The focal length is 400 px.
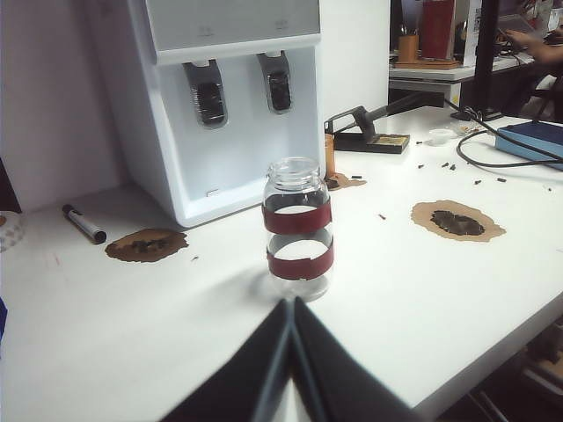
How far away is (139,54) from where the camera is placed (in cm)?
43.0

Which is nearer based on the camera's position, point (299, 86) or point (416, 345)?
point (416, 345)

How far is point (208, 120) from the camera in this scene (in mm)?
501

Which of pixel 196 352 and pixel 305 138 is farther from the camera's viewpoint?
pixel 305 138

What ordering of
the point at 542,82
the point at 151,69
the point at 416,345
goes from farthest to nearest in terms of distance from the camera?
the point at 542,82 > the point at 151,69 > the point at 416,345

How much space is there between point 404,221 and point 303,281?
0.196 m

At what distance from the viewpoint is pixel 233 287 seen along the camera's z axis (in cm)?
43.3

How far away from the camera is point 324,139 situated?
24.51 inches

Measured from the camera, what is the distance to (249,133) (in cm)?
57.5

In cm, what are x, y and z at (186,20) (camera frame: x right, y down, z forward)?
(-10.9, -20.4, 42.7)

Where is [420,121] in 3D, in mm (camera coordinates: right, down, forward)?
(294, -203, 899)

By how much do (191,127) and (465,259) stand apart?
36.1 cm

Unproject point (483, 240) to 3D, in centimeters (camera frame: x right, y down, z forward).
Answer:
(22.0, 3.2, 45.3)

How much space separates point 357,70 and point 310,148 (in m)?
0.352

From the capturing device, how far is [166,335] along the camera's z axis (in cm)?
38.4

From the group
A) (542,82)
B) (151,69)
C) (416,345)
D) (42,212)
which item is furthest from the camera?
(542,82)

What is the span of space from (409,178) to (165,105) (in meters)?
0.377

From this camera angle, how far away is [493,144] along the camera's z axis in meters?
0.721

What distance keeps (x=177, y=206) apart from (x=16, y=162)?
0.327 metres

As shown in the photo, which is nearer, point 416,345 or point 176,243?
point 416,345

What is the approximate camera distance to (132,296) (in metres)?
0.441

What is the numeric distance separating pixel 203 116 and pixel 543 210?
1.438 feet

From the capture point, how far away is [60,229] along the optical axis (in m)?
0.612
